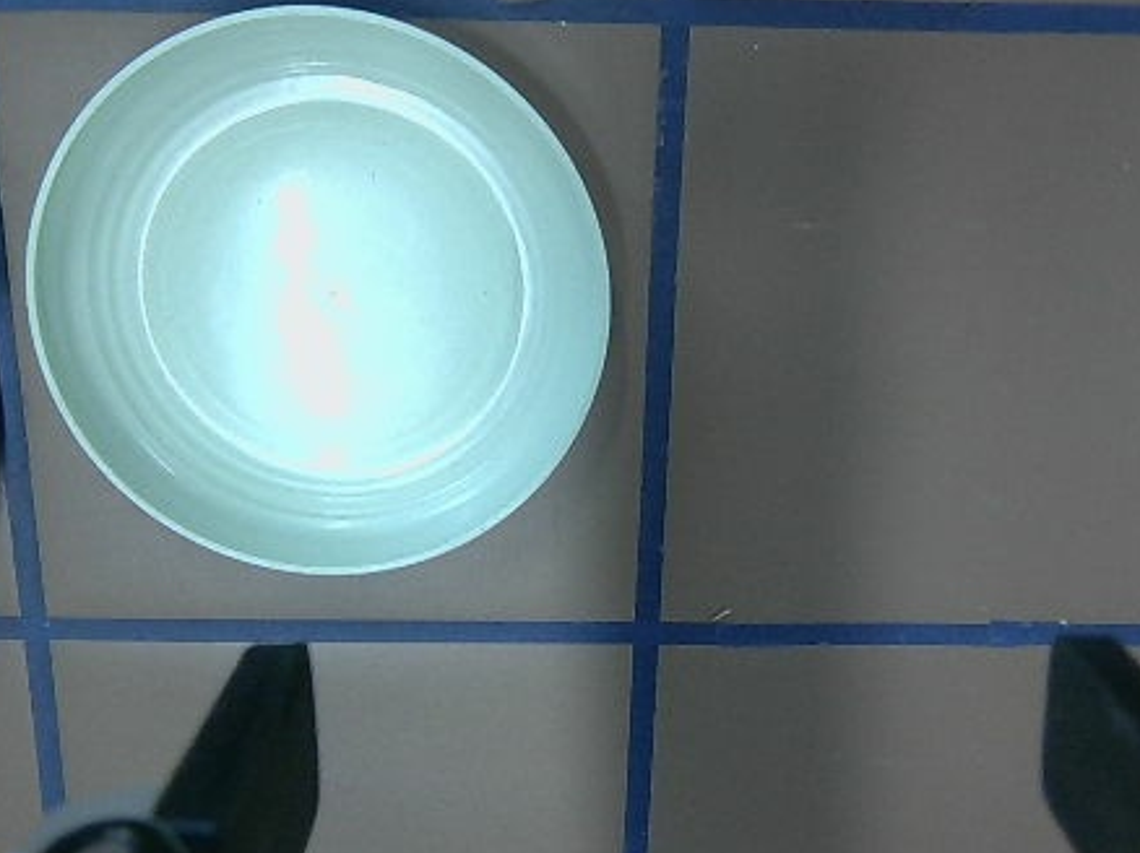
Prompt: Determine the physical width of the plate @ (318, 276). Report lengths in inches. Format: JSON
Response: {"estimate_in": 7.7}

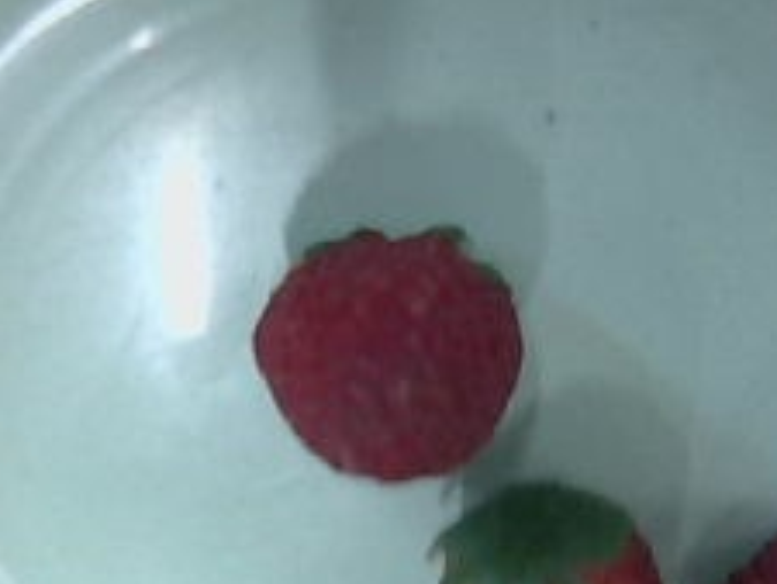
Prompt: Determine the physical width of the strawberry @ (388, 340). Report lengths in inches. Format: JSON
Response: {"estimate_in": 1.1}

